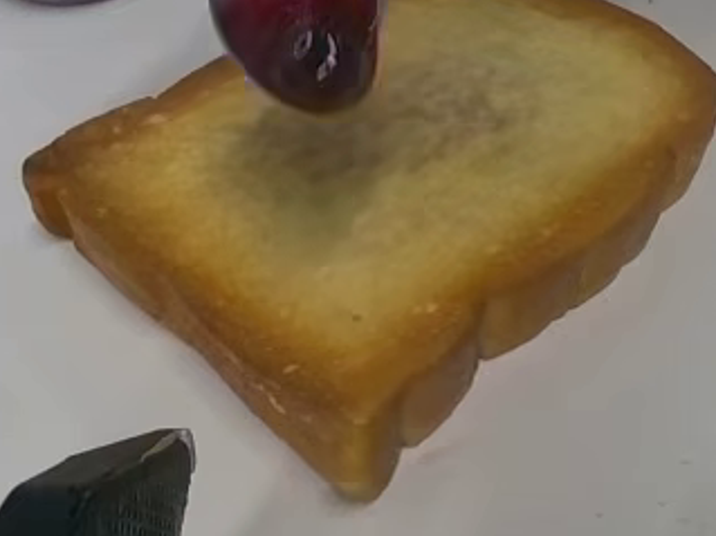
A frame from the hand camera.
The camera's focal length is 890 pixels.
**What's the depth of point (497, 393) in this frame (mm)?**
I'd estimate 172 millimetres.

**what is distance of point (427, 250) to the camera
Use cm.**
About 17 centimetres from the camera.

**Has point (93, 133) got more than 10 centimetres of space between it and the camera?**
yes

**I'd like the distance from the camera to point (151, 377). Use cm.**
The depth is 18 centimetres.

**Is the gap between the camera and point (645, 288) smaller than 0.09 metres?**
no

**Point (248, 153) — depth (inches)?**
Looks like 8 inches.

